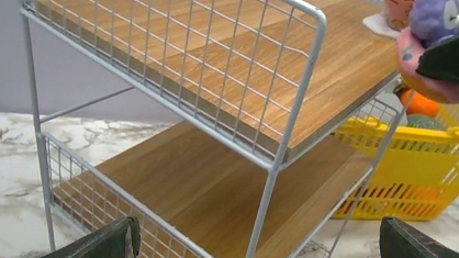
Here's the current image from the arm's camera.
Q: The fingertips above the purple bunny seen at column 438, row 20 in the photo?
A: no
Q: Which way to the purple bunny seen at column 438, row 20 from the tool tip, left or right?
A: right
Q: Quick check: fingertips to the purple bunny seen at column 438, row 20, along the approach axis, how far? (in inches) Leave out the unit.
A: 5.5
